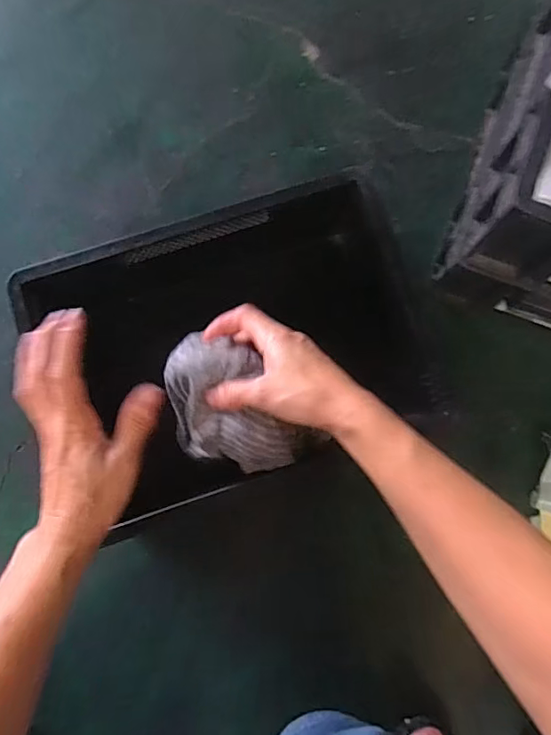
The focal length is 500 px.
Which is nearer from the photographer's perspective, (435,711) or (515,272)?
(515,272)

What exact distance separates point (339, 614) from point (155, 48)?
0.67 meters

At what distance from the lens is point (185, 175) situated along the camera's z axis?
57.6cm

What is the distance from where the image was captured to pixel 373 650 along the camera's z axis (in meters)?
0.51

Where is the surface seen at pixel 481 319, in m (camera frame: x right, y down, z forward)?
(0.221, -0.052, 0.540)

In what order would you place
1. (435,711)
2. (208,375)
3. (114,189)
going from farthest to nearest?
(114,189), (435,711), (208,375)

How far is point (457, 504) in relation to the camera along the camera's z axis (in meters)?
0.29

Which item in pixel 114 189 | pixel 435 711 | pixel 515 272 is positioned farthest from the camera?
pixel 114 189

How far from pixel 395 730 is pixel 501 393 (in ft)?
1.14

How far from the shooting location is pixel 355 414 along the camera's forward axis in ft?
1.05

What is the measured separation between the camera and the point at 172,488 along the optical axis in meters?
0.49

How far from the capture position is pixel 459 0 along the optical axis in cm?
60.9

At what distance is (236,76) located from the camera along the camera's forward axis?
0.59 m

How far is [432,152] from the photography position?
0.57 metres

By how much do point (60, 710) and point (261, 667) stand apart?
199 mm

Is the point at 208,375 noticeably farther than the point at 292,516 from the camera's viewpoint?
No

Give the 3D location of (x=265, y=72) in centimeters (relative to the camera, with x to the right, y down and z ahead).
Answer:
(-1.2, -34.7, 59.2)

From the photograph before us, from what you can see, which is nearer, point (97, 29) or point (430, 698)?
point (430, 698)

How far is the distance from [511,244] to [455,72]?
0.30 meters

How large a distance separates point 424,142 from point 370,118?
0.07 metres

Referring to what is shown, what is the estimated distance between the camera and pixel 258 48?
596 mm

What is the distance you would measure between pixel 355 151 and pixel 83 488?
18.27 inches

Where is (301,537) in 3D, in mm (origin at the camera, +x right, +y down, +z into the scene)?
(28, 178, 528)
